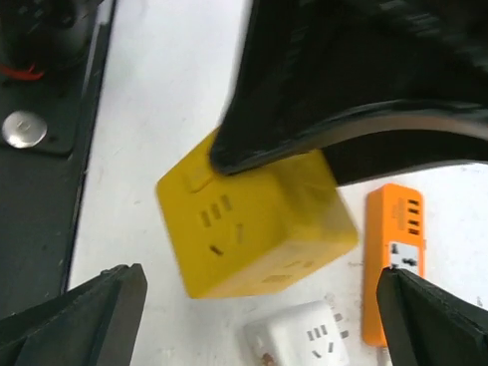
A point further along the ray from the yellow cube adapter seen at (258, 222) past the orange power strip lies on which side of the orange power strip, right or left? Right.
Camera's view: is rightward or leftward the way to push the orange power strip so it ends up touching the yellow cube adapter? Leftward.
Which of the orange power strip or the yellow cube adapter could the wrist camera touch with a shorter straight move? The yellow cube adapter.
